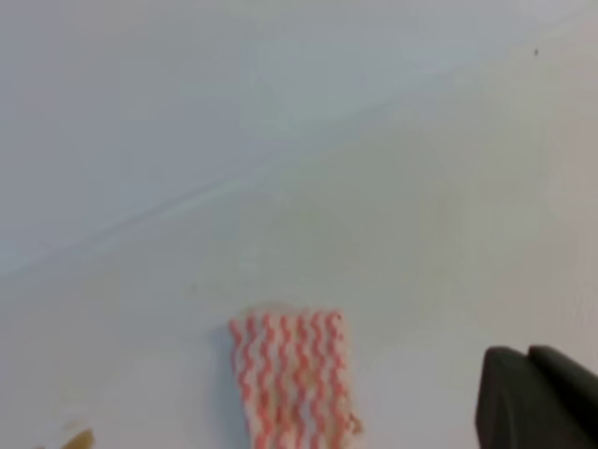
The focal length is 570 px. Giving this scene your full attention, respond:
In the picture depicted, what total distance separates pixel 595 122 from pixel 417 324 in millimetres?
213

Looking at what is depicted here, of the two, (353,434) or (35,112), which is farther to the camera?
(35,112)

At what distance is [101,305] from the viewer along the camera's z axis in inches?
19.68

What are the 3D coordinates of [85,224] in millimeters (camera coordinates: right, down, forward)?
(-192, -15, 540)

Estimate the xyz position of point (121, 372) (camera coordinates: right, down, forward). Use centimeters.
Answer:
(-13.2, 10.4, 45.2)

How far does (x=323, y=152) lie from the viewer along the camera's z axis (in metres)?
0.52

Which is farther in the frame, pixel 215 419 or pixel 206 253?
pixel 206 253

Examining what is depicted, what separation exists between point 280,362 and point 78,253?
257mm

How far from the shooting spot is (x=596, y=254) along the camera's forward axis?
38.0 centimetres

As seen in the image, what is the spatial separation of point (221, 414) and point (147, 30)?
28.6 centimetres

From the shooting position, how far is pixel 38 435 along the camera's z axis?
1.454ft

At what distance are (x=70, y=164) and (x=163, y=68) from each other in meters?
0.12

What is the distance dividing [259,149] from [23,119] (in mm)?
196

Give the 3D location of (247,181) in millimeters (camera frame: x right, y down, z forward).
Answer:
(-39, -55, 528)

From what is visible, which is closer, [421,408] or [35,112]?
[421,408]

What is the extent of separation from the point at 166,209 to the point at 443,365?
29.8cm

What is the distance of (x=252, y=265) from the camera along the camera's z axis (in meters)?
0.47

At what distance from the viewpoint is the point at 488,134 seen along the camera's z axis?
466 millimetres

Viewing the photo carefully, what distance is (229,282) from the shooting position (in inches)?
18.42

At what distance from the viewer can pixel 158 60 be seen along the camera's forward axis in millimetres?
442

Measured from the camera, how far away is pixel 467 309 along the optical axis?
0.39 m
